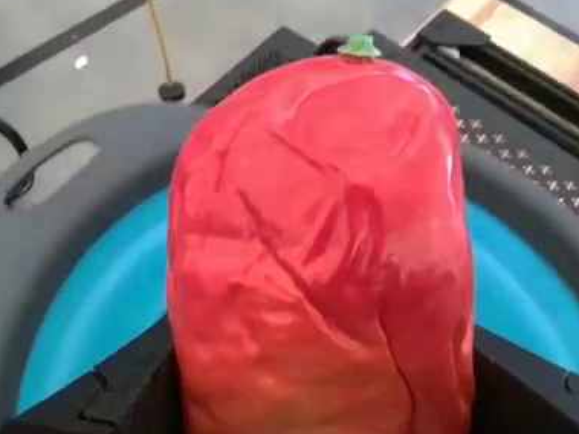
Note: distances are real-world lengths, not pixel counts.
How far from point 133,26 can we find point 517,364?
1897 millimetres

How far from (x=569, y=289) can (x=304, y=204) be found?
0.449 ft

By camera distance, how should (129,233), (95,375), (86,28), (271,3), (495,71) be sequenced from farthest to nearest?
(271,3), (86,28), (495,71), (129,233), (95,375)

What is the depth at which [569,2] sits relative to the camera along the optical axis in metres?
2.246

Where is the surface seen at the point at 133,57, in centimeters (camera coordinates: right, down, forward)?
(-52.7, -53.8, 167.0)

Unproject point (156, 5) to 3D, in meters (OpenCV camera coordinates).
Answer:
(-0.487, -0.771, 1.815)

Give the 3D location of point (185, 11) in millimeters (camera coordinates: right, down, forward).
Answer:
(-380, -748, 1819)

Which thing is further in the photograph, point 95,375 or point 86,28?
point 86,28

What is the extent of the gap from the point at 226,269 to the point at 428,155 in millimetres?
35

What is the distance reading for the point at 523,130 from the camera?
30.8cm

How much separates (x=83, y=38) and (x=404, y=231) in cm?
186.3

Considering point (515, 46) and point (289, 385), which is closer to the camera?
point (289, 385)

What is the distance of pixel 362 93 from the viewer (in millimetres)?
80

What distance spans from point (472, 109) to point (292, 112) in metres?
0.263

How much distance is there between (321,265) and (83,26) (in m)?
1.910

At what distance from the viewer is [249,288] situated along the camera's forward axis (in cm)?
7.2

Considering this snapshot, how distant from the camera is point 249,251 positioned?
7.3 centimetres

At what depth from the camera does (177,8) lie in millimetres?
1822

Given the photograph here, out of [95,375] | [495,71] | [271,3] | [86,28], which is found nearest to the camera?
[95,375]

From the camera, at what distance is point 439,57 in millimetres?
518

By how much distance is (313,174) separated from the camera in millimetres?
73

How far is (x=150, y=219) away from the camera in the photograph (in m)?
0.161
